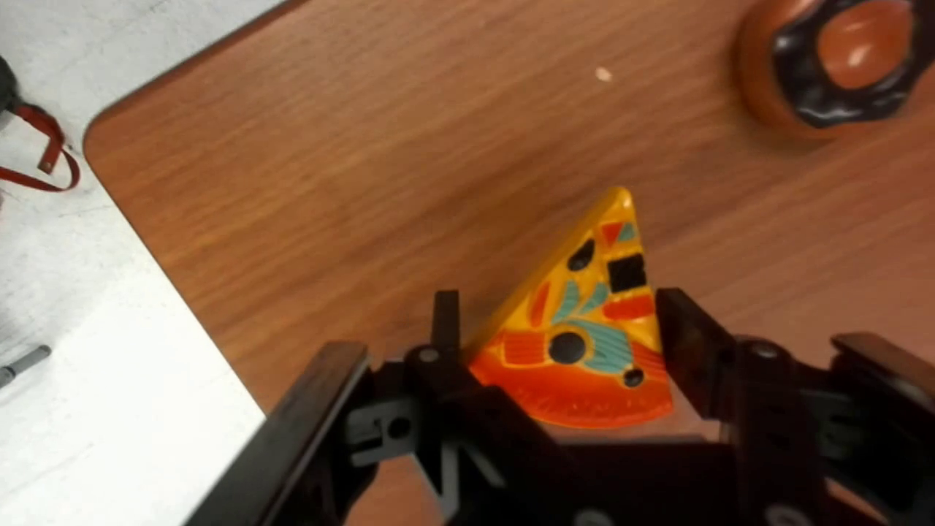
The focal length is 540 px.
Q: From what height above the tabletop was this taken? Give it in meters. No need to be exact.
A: 0.21
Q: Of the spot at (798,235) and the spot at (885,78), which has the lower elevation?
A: spot at (798,235)
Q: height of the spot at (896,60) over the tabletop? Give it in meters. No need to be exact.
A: 0.03
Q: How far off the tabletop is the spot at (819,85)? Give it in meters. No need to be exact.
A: 0.03
